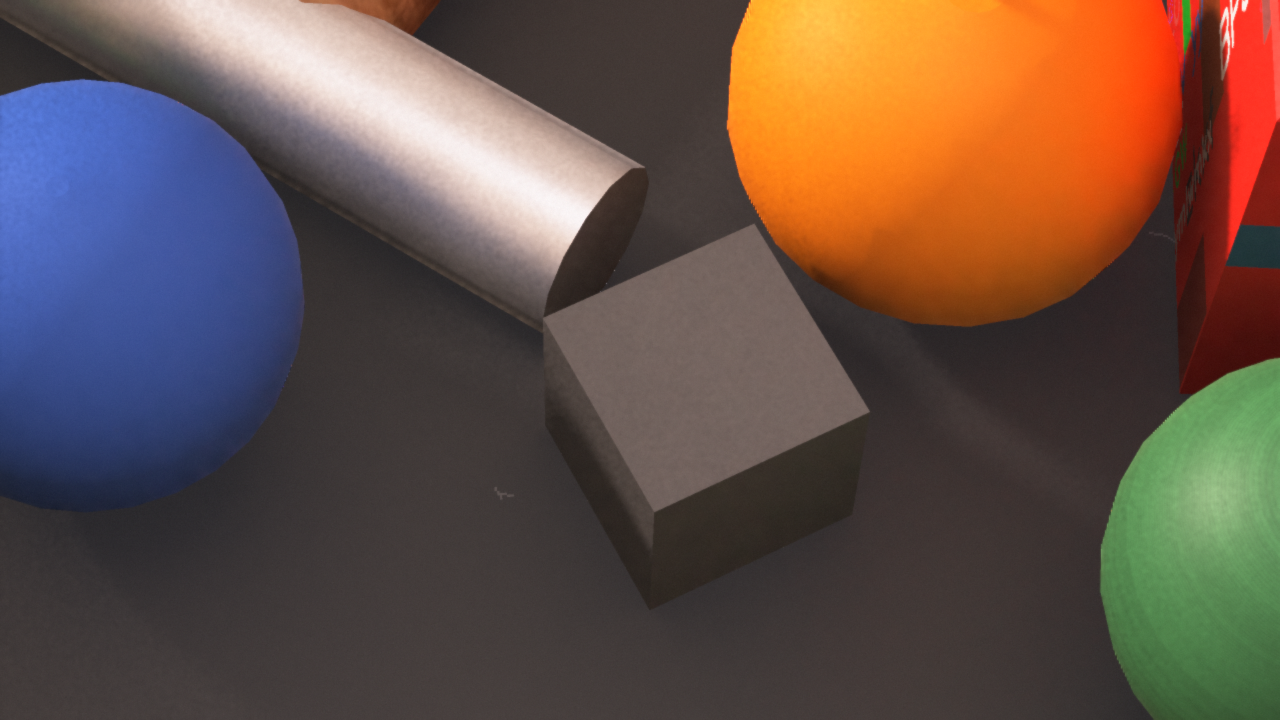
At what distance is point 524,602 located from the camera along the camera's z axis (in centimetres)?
44.5

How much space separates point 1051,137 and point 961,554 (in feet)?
0.204

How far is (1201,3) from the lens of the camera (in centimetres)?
45.8

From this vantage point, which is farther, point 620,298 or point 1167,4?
point 1167,4

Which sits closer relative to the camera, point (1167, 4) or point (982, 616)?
point (982, 616)

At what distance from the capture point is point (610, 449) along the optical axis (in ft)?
1.395

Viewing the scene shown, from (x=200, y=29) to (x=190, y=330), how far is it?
0.063m

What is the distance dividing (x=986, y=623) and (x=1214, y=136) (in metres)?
0.072

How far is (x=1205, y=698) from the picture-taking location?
0.401 metres

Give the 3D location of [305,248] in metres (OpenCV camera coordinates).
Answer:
(-0.048, -0.016, 0.470)

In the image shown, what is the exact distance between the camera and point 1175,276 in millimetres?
470

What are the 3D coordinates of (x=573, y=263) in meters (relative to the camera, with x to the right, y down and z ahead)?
(-0.009, -0.013, 0.448)

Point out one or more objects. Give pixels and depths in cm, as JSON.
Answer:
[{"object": "block", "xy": [703, 415], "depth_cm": 42.3}]

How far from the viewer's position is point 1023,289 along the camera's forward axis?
0.435 meters

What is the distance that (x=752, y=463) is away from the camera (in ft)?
1.379

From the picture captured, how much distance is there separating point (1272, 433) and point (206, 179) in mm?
137

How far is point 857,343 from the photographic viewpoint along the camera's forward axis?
1.523ft
